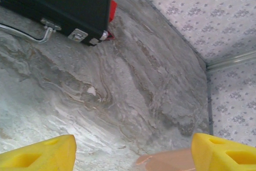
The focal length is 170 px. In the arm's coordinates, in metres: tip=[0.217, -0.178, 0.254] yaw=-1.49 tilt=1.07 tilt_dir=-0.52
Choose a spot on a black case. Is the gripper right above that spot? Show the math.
Black case: pixel (57, 1)
Spot straight below the gripper: (21, 142)
Gap right in the image ≈ -0.009 m, ignoring height (the point only appears right of the landing spot because of the viewpoint)
Gap up in the image ≈ 0.227 m
Image right, in the arm's axes = (cos(yaw), sin(yaw)) = (cos(-1.49), sin(-1.49)) = (0.081, -0.997)
Image up, in the arm's axes = (-sin(yaw), cos(yaw)) = (0.997, 0.081)
Move = gap right × image right + gap up × image up = -0.009 × (0.081, -0.997) + 0.227 × (0.997, 0.081) = (0.226, 0.027) m
Target = tip + move = (0.217, -0.178) + (0.226, 0.027) = (0.443, -0.151) m
Length of the move = √(0.226² + 0.027²) = 0.228 m
Lined up (within 0.02 m)? 0.228 ≥ 0.02, so no
